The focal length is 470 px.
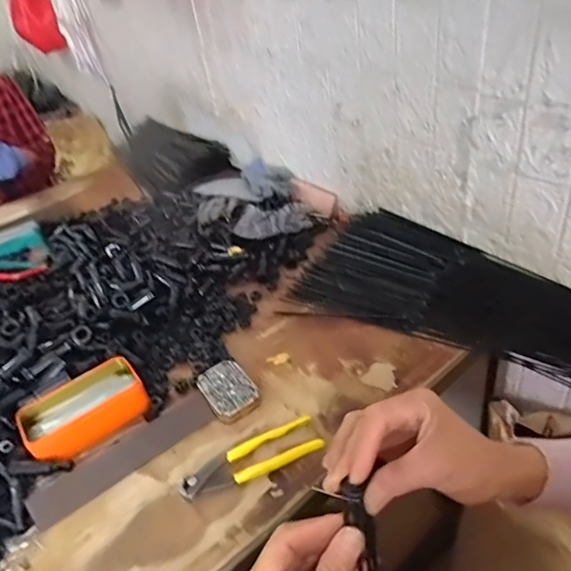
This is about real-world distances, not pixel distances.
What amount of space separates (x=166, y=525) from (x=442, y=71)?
0.649m

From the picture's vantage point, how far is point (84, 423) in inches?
24.47

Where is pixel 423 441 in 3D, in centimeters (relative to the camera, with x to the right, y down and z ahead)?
(9.6, 10.7, 32.3)

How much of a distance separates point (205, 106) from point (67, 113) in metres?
1.144

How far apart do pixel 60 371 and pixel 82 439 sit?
0.100m

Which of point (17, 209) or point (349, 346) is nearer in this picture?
point (349, 346)

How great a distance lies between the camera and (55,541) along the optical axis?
53.5cm

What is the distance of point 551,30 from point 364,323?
0.435 metres

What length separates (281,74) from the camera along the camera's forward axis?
35.33 inches

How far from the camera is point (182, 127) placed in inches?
52.80

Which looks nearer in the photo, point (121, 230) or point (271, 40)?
point (271, 40)

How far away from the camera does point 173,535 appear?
51.6cm

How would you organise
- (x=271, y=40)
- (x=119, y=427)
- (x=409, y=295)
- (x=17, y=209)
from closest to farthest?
(x=119, y=427), (x=409, y=295), (x=271, y=40), (x=17, y=209)

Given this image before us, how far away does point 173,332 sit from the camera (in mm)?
738

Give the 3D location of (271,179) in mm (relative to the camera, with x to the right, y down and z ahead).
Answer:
(-28, -227, 1013)

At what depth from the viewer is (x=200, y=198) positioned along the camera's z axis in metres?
1.051

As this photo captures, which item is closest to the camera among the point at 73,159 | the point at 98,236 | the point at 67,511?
the point at 67,511

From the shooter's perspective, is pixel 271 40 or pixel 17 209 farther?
pixel 17 209

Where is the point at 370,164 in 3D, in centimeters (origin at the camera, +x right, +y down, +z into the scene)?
(15.2, -21.5, 82.3)

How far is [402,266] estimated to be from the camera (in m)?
0.749

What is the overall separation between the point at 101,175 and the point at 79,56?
547 millimetres

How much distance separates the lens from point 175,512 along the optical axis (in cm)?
53.5

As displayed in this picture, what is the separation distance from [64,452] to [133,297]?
10.15 inches
